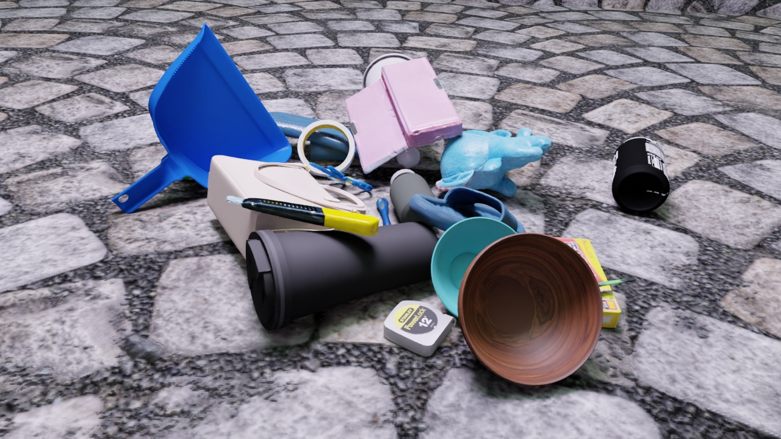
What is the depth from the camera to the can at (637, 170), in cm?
89.5
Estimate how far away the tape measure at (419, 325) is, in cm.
60.5
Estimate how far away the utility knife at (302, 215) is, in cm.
61.6
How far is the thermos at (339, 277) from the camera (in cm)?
63.2
